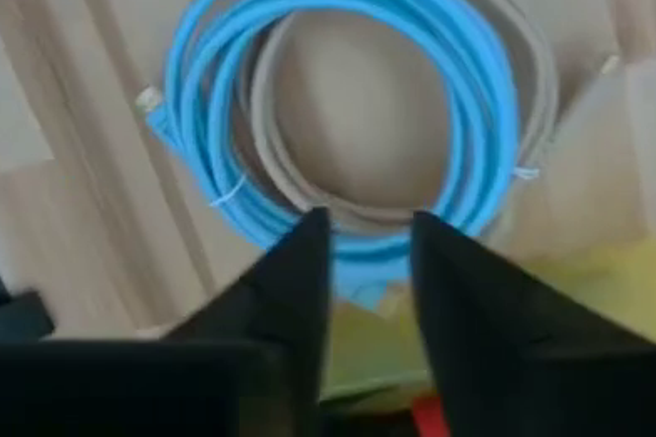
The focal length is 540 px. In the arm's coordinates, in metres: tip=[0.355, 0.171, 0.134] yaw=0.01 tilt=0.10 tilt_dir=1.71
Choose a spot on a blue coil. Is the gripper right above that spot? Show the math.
Blue coil: pixel (345, 104)
Where the gripper would land: (350, 97)
Gap right in the image ≈ -0.002 m
Gap up in the image ≈ -0.003 m
Image right, in the arm's axes = (cos(yaw), sin(yaw)) = (cos(0.01), sin(0.01)) = (1.000, 0.010)
Image up, in the arm's axes = (-sin(yaw), cos(yaw)) = (-0.010, 1.000)
Move = gap right × image right + gap up × image up = -0.002 × (1.000, 0.010) + (-0.003) × (-0.010, 1.000) = (-0.002, -0.003) m
New position = tip + move = (0.355, 0.171) + (-0.002, -0.003) = (0.353, 0.168) m
Distance to move = √((-0.002)² + (-0.003)²) = 0.004 m
Lined up (within 0.02 m)? 0.004 < 0.02, so yes
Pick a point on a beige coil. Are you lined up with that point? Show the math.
Beige coil: pixel (288, 126)
Where the gripper would land: (350, 97)
Gap right in the image ≈ -0.028 m
Gap up in the image ≈ -0.014 m
Image right, in the arm's axes = (cos(yaw), sin(yaw)) = (cos(0.01), sin(0.01)) = (1.000, 0.010)
Image up, in the arm's axes = (-sin(yaw), cos(yaw)) = (-0.010, 1.000)
Move = gap right × image right + gap up × image up = -0.028 × (1.000, 0.010) + (-0.014) × (-0.010, 1.000) = (-0.028, -0.014) m
New position = tip + move = (0.355, 0.171) + (-0.028, -0.014) = (0.327, 0.157) m
Distance to move = √((-0.028)² + (-0.014)²) = 0.031 m
Lined up (within 0.02 m)? 0.031 ≥ 0.02, so no
